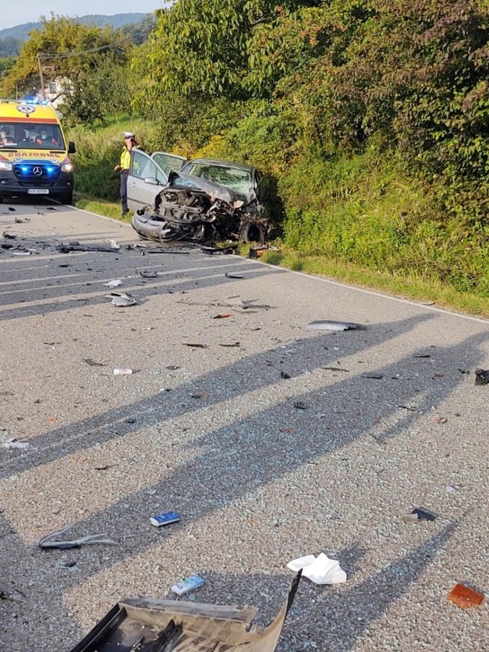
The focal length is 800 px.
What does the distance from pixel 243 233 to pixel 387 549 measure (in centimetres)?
1220

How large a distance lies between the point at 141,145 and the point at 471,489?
24.3m

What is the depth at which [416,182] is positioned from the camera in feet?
46.6

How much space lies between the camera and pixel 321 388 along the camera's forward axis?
6.69 metres

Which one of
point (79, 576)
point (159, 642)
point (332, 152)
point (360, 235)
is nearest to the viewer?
point (159, 642)

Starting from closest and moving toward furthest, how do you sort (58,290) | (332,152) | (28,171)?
(58,290)
(332,152)
(28,171)

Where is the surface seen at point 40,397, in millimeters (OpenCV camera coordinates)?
(-1610, 564, 6318)

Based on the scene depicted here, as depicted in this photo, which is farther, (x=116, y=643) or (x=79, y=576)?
(x=79, y=576)

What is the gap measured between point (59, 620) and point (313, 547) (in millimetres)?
1296

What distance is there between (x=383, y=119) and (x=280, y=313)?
22.6 feet

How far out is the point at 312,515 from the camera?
14.3 ft

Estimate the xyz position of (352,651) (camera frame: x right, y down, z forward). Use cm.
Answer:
(43, 130, 319)

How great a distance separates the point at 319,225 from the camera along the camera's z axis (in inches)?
619

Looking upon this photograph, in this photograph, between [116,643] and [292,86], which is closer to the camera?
[116,643]

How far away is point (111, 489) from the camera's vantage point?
4661mm

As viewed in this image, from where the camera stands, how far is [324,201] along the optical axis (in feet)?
53.0

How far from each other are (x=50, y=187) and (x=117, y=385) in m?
17.7

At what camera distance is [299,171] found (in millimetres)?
17241

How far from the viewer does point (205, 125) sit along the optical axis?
23.2 meters

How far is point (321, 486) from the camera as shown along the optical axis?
475 cm

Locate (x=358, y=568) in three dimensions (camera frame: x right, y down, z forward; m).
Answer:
(0.55, 1.17, 3.83)

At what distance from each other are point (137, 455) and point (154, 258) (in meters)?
9.12
